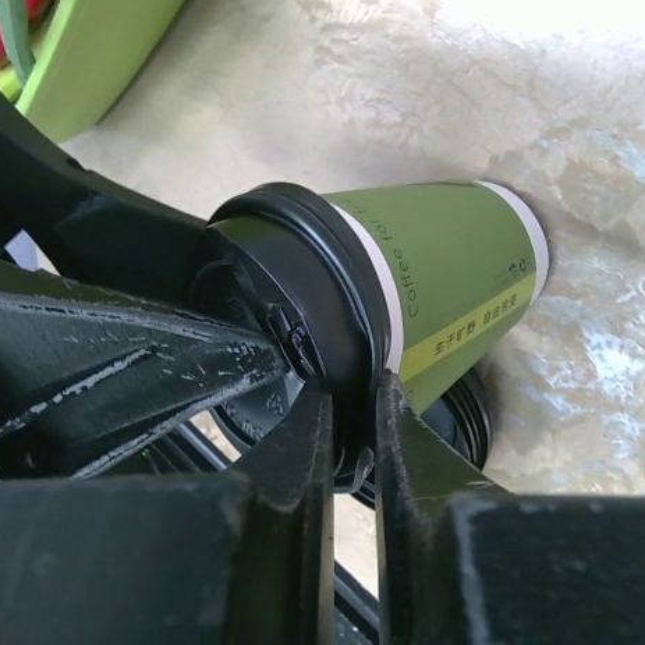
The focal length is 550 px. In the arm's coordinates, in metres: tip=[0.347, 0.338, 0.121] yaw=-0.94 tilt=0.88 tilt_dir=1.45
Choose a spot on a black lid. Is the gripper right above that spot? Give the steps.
Black lid: pixel (261, 276)
Going straight down, the gripper lands at: (532, 300)
Offset right in the image ≈ -0.016 m
Offset up in the image ≈ 0.031 m
Image right, in the arm's axes = (cos(yaw), sin(yaw)) = (cos(-0.94), sin(-0.94)) = (0.590, -0.808)
Image up, in the arm's axes = (-sin(yaw), cos(yaw)) = (0.808, 0.590)
Move = offset right × image right + offset up × image up = -0.016 × (0.590, -0.808) + 0.031 × (0.808, 0.590) = (0.016, 0.031) m
New position = tip + move = (0.347, 0.338) + (0.016, 0.031) = (0.363, 0.369) m
Distance to move = √(0.016² + 0.031²) = 0.035 m
Lined up (within 0.02 m)? 0.035 ≥ 0.02, so no
